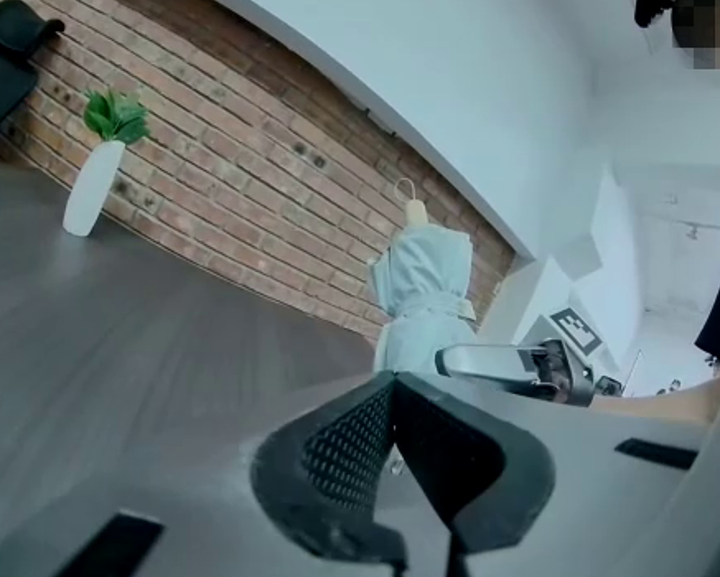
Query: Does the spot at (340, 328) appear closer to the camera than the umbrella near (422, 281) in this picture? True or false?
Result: false
